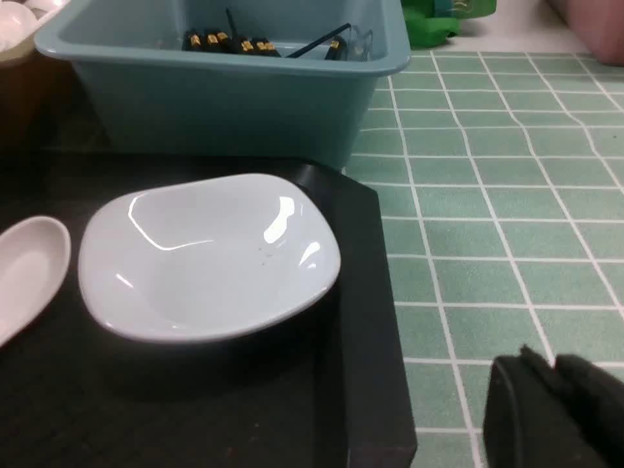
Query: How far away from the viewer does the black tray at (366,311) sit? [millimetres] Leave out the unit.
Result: 290
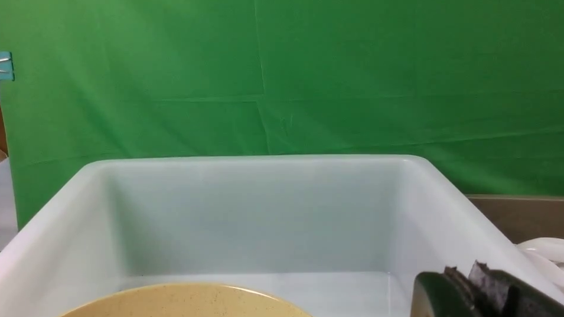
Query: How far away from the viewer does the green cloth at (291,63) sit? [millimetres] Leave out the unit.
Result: 642
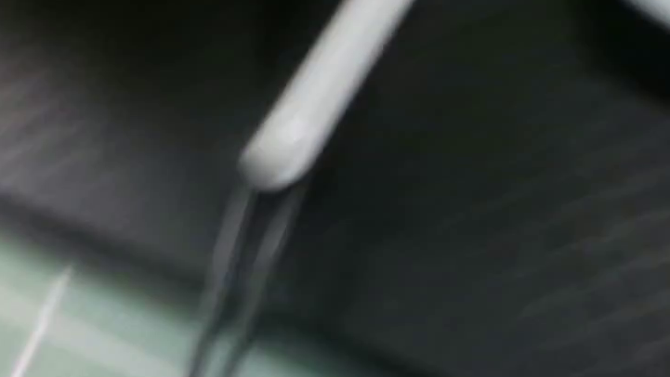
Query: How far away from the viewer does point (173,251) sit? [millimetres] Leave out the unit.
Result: 258
